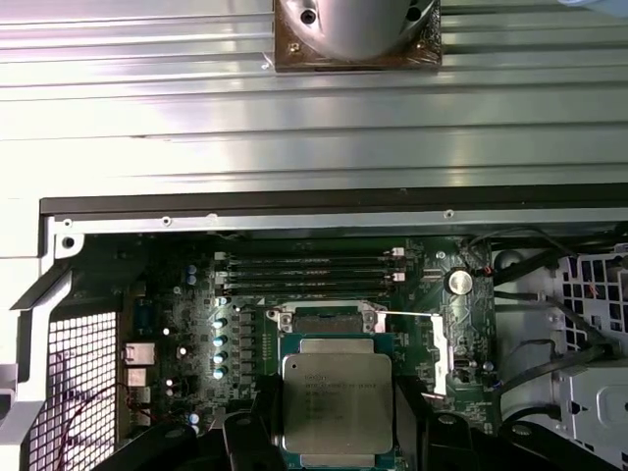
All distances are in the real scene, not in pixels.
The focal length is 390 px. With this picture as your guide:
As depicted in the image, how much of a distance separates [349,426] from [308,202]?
0.328ft

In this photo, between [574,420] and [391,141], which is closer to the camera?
[574,420]

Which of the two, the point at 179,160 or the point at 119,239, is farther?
the point at 179,160

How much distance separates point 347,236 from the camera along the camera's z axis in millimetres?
336

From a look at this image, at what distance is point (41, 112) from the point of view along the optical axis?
36.7 centimetres

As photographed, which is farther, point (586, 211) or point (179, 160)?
point (179, 160)

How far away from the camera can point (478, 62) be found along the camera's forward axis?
36.2 cm

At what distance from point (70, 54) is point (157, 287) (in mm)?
245

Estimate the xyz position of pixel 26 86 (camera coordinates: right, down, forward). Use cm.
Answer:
(-27.6, -14.8, 36.9)

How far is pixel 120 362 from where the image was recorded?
11.78 inches

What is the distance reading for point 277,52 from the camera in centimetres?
36.3

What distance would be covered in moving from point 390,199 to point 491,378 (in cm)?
22.1

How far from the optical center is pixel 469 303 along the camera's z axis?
13.01 inches

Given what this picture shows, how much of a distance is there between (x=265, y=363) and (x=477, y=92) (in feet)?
1.02

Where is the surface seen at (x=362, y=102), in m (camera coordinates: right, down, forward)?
(0.045, -0.129, 0.361)

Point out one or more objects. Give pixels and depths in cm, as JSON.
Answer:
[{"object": "cpu cover", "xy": [281, 317], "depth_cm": 32.7}]

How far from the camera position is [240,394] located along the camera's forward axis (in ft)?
1.07

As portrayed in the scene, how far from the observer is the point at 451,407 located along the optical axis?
0.32 m
